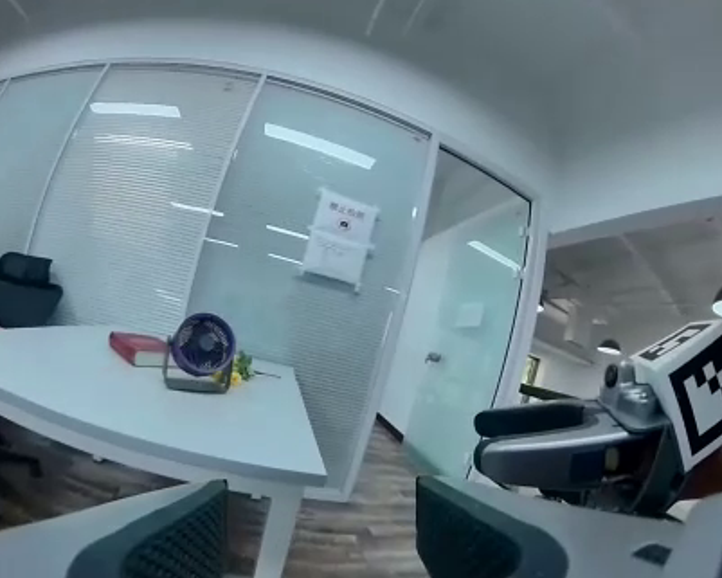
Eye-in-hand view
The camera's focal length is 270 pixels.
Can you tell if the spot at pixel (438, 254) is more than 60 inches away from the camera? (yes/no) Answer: Yes.
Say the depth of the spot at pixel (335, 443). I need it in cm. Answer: 138.4 centimeters.
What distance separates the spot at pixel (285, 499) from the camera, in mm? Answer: 349 millimeters.
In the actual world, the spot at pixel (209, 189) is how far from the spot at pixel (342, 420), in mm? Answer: 1472 millimeters.
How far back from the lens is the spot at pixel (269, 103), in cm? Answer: 149.3 centimeters.
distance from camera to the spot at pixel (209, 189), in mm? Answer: 1325 millimeters.
